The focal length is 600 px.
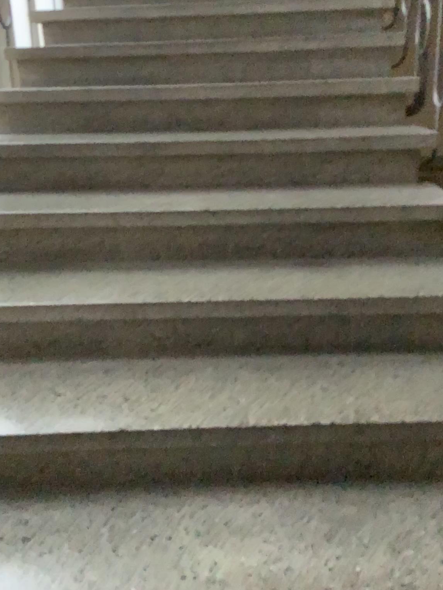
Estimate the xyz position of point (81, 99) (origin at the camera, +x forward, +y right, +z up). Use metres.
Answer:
(2.27, -0.53, 0.74)

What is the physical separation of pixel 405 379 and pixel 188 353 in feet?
1.72

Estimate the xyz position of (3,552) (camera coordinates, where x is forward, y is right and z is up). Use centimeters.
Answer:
(114, -40, -47)

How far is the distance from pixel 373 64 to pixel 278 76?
0.37m

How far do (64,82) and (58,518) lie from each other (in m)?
1.81

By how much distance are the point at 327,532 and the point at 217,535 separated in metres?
0.21

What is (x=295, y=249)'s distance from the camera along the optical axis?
1725mm

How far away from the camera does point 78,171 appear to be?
6.52ft

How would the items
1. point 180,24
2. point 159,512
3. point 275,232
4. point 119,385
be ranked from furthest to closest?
1. point 180,24
2. point 275,232
3. point 119,385
4. point 159,512

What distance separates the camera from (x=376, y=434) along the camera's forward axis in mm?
1241

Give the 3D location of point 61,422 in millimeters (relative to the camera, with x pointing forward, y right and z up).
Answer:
(1267, -330, -263)

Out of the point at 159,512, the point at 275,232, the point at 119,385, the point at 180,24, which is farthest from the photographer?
the point at 180,24

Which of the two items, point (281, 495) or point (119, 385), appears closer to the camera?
point (281, 495)

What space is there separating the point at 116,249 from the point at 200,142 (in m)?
0.48

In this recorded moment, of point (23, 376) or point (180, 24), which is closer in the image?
point (23, 376)

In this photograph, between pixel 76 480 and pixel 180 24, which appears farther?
pixel 180 24

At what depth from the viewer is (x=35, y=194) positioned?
1.95m

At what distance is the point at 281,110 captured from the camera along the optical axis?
216cm

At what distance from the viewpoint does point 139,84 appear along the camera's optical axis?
2.36 m

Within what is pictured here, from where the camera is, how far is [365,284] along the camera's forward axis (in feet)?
5.02

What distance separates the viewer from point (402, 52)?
2.26 m

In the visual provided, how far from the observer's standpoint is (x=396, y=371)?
1420 mm

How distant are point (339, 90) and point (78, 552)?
1683 mm
